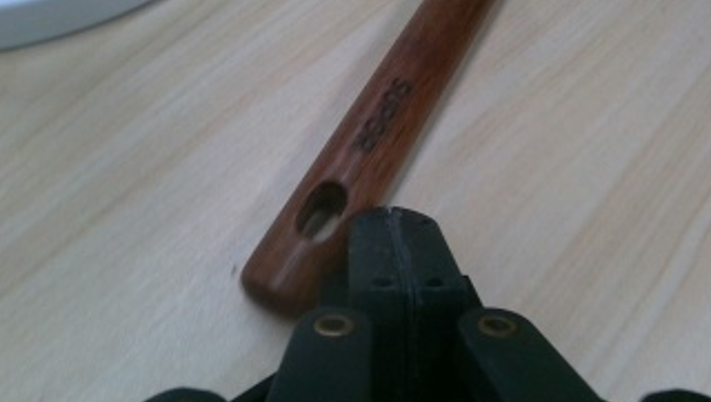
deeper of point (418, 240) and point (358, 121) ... point (358, 121)
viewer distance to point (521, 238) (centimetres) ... 12.3
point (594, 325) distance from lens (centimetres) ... 11.8
